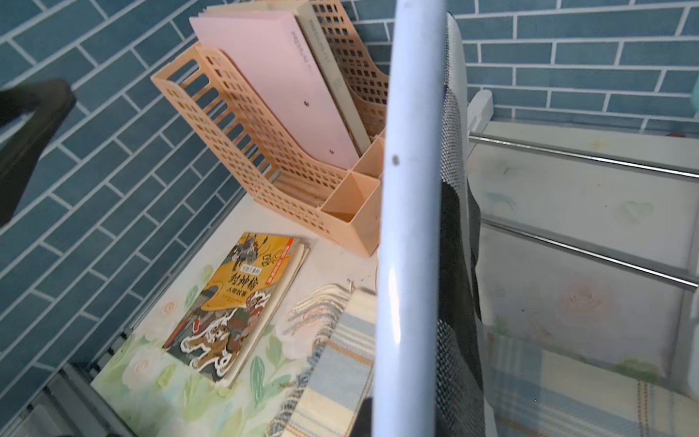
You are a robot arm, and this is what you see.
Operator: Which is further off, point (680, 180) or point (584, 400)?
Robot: Point (680, 180)
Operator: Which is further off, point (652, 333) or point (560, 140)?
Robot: Point (560, 140)
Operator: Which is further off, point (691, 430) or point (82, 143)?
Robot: Point (82, 143)
